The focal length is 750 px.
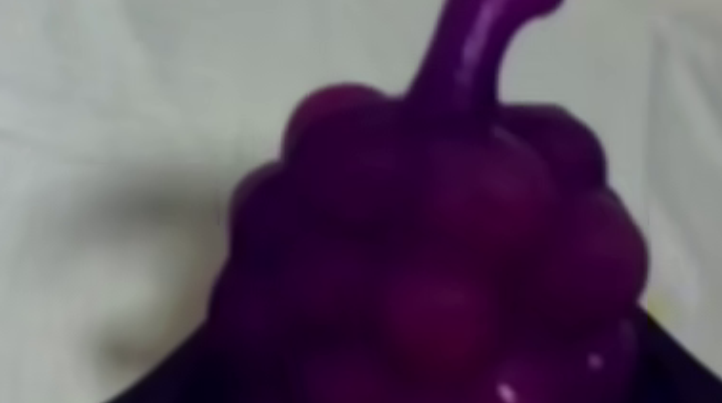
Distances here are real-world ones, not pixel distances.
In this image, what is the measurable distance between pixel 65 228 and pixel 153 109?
7.4 cm

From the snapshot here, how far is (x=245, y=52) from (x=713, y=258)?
29.5 cm

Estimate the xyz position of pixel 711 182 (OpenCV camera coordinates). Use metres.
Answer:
(0.214, -0.010, 0.421)

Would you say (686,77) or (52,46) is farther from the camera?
(686,77)

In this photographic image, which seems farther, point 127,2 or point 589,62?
point 589,62

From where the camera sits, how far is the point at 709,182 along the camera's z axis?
1.379 feet

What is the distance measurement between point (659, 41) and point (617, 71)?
4.3 cm

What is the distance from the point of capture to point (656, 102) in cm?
42.5

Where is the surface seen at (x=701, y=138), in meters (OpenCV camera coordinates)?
(0.211, -0.038, 0.426)

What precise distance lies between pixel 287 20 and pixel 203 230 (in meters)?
0.12

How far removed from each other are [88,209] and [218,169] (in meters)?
0.07

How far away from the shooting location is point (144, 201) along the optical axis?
0.35 meters

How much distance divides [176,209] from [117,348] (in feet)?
0.24

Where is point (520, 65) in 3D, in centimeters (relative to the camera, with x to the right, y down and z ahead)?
(8.9, -7.6, 40.7)

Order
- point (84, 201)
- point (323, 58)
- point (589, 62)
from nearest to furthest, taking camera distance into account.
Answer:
point (84, 201), point (323, 58), point (589, 62)

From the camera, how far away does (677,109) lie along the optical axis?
16.81 inches

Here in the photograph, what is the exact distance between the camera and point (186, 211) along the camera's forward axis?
35.6 cm

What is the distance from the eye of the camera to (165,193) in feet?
1.17

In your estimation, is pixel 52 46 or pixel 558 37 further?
pixel 558 37

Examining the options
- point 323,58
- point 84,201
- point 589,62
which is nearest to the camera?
point 84,201

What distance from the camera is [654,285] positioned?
1.303ft

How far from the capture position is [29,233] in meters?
0.34

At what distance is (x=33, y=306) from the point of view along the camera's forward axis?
0.33 metres
